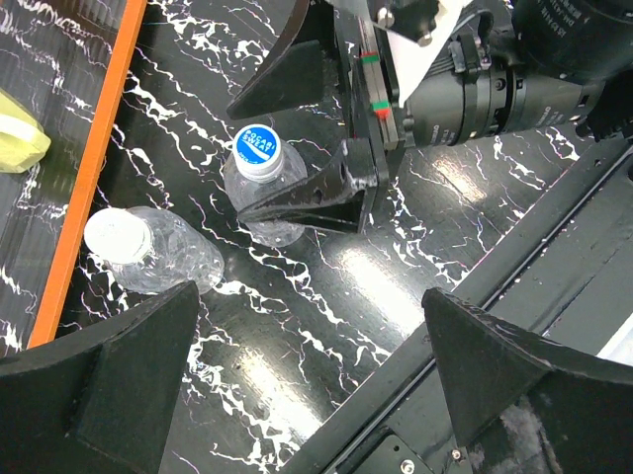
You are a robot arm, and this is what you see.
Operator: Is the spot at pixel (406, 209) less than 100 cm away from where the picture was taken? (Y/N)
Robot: Y
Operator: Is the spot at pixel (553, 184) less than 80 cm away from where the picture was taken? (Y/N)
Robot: Y
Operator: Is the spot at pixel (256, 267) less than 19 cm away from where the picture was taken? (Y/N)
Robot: N
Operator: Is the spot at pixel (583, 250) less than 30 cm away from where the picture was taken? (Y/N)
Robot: N
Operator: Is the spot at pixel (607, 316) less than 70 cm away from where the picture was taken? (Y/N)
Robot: Y
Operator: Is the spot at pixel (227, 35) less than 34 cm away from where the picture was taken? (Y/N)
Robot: N
